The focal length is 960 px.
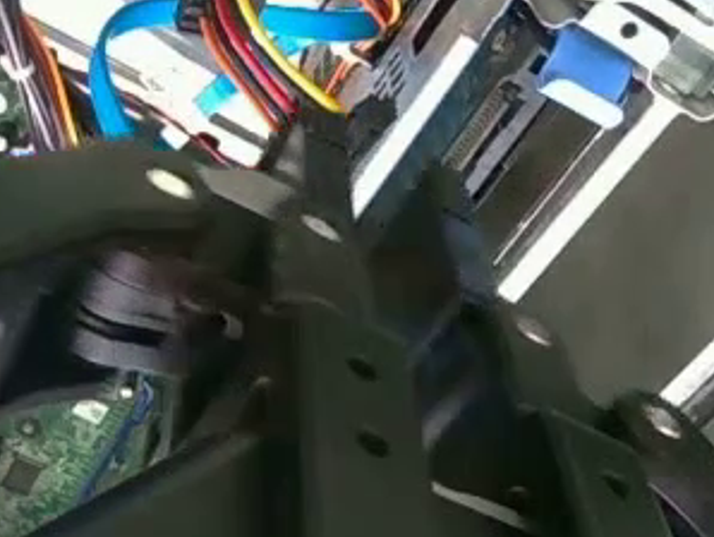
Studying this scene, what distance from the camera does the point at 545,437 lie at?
0.323 ft

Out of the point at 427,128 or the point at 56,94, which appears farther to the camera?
the point at 56,94

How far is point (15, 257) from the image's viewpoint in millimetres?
86

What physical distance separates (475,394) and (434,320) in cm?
1.5

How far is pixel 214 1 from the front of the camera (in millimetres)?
179

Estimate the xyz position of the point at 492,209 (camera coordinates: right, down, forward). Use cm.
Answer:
(2.8, -1.3, 20.3)

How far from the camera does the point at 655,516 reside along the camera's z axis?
0.09m

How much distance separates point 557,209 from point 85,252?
0.422 feet

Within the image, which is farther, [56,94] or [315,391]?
[56,94]

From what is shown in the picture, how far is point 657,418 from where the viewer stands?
0.12 meters

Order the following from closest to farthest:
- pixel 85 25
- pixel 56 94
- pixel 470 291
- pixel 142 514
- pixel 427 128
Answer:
pixel 142 514 → pixel 470 291 → pixel 427 128 → pixel 56 94 → pixel 85 25

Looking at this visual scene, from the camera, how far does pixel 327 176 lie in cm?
13.2

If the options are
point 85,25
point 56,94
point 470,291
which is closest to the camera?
point 470,291

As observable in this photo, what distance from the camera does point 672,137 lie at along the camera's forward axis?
0.29 m

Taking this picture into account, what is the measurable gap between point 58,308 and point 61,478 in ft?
1.20

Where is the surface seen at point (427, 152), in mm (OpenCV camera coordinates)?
(15, -25, 201)

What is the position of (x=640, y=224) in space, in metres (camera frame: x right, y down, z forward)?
(0.085, -0.014, 0.291)

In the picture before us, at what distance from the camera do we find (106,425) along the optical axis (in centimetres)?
42.0

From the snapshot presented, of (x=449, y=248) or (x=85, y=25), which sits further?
(x=85, y=25)

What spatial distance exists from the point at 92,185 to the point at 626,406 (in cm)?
7.0

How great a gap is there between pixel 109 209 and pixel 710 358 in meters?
0.15

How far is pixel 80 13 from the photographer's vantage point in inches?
13.13

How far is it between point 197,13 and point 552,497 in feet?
0.41
